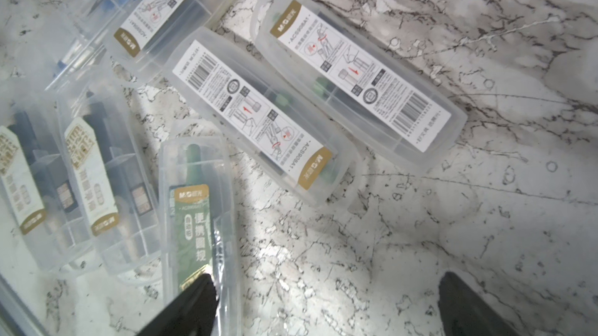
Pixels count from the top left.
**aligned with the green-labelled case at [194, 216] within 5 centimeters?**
no

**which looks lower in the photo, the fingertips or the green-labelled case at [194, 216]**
the fingertips

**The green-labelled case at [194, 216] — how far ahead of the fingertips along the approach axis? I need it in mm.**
55 millimeters

